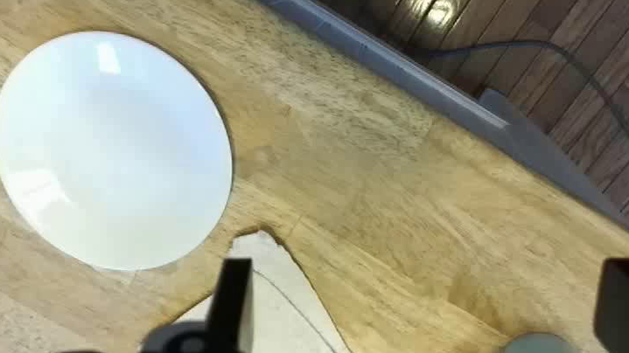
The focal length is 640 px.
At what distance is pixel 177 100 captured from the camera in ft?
1.434

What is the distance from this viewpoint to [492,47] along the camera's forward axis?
1.397 meters

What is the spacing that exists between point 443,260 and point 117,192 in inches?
9.46

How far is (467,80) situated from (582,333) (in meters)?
1.023

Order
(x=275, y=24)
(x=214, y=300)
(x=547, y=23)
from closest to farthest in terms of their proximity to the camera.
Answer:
(x=214, y=300)
(x=275, y=24)
(x=547, y=23)

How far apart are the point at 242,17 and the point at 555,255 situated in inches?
10.54

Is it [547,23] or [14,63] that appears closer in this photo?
[14,63]

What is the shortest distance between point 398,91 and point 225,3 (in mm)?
126

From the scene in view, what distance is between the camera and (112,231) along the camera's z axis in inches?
18.55

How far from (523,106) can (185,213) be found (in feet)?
3.710

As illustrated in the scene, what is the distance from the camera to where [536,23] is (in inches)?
54.03

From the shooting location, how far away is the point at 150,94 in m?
0.439

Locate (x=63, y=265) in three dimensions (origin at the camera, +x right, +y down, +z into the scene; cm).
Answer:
(-19.5, 6.9, 49.5)

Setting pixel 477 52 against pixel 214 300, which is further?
pixel 477 52

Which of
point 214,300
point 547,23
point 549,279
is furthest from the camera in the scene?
point 547,23

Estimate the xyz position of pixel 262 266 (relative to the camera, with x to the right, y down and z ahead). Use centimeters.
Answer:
(-3.9, 6.6, 47.0)

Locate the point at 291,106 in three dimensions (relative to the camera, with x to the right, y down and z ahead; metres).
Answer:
(-0.015, -0.047, 0.434)

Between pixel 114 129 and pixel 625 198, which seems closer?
pixel 114 129

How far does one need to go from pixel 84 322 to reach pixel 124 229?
0.100 metres

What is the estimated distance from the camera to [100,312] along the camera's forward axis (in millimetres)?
506

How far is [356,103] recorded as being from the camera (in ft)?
1.407

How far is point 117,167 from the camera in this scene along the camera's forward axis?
0.458 meters

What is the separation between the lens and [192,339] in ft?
0.377
